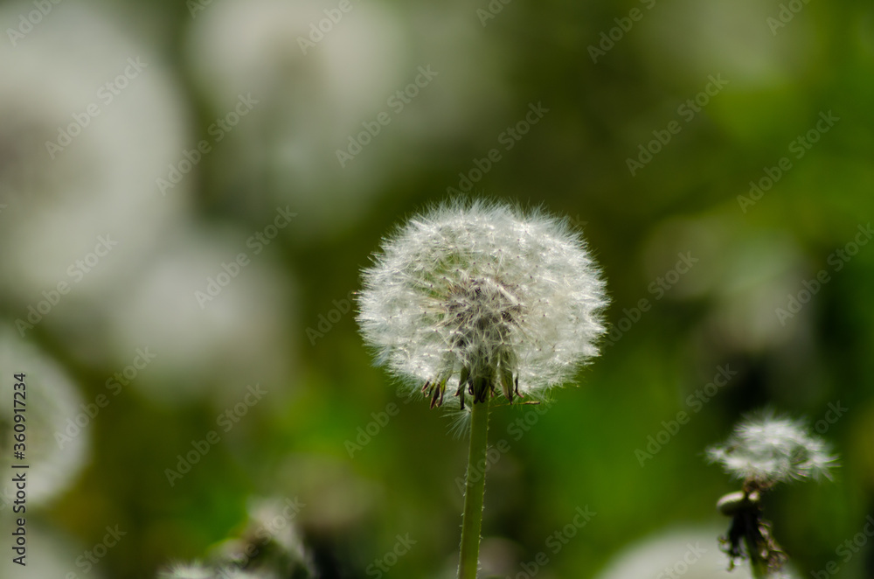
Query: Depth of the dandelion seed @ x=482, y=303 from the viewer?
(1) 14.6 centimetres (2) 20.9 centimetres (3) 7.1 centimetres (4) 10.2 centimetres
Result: 2
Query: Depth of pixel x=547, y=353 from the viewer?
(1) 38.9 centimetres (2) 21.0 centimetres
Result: 2
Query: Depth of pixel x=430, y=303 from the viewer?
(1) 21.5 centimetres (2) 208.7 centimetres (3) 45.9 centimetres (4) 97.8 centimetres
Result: 1
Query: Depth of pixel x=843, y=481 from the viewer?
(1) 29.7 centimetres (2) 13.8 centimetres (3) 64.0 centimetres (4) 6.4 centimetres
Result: 1
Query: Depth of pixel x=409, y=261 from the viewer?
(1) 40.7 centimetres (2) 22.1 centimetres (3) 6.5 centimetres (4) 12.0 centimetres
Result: 2
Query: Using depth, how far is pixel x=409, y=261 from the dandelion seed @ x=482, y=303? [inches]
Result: 0.8 inches
